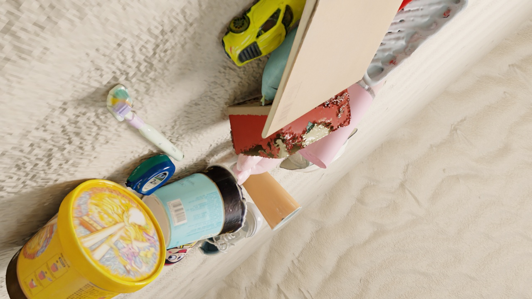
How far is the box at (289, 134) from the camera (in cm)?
49.6
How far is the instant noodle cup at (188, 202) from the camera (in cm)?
54.1
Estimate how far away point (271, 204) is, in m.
0.765
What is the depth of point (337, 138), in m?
0.624
